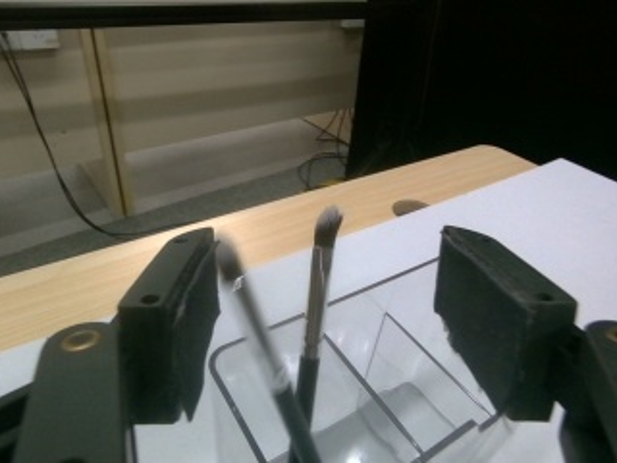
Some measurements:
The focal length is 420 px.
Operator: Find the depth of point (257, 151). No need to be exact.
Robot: 1892 millimetres
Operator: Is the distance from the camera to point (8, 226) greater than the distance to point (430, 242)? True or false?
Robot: True
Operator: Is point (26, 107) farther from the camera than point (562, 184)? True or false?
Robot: True
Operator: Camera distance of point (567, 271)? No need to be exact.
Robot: 361 millimetres
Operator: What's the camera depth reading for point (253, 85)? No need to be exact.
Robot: 1508 millimetres
